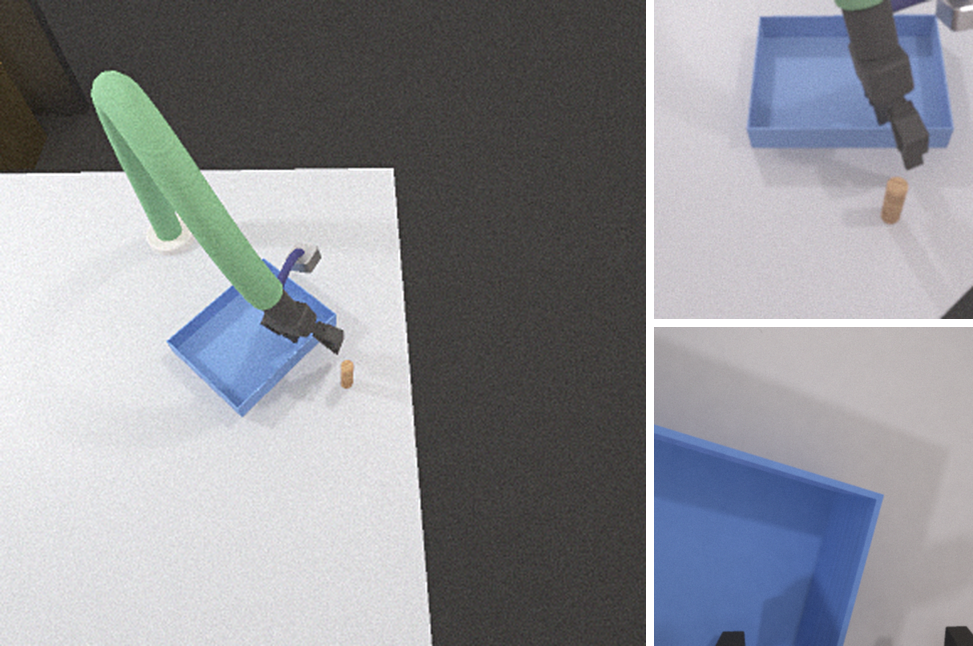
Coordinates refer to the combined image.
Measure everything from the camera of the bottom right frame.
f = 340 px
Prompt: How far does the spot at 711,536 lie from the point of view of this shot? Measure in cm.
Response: 13.2 cm from the camera.

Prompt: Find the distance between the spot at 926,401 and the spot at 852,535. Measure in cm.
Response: 8.1 cm

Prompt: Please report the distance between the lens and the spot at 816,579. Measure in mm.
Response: 140 mm, roughly.

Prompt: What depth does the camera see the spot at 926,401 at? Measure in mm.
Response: Maybe 161 mm.

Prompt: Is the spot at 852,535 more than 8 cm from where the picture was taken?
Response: Yes

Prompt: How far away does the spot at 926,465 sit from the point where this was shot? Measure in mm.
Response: 163 mm or so.

